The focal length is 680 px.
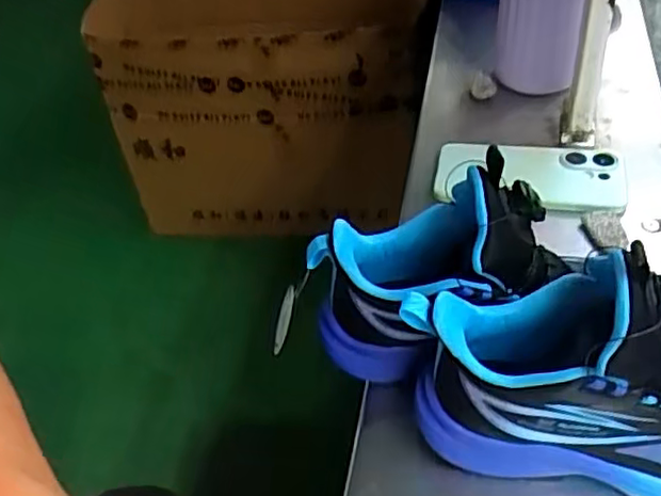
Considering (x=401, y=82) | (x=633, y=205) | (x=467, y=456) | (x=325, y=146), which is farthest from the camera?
(x=325, y=146)

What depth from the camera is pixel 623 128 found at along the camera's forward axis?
644mm

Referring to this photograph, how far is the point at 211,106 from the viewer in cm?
141.7

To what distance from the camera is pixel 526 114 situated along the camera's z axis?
68.9 centimetres

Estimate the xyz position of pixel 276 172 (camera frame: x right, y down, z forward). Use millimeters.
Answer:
(-121, -171, 1528)

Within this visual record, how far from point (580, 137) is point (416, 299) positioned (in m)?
0.340

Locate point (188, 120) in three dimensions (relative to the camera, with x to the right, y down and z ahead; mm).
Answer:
(-309, -278, 1473)

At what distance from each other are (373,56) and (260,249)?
56.5cm

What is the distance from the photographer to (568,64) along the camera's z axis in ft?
2.262

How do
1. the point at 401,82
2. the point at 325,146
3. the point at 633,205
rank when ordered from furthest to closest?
1. the point at 325,146
2. the point at 401,82
3. the point at 633,205

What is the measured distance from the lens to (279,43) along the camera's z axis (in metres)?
1.276

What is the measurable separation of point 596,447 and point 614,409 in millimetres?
33

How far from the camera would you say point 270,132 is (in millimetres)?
1439

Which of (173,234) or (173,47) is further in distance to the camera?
(173,234)

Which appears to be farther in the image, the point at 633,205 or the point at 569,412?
the point at 633,205

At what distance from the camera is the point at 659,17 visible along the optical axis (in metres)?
0.824

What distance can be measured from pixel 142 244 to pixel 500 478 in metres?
1.500

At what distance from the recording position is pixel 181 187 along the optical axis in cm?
161.1

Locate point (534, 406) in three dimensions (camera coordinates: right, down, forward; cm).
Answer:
(11.1, 8.6, 36.9)

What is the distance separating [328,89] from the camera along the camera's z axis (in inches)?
51.98

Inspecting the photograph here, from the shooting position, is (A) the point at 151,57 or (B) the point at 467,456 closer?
(B) the point at 467,456

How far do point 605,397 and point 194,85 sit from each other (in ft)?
3.921

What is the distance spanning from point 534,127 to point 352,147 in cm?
79.6
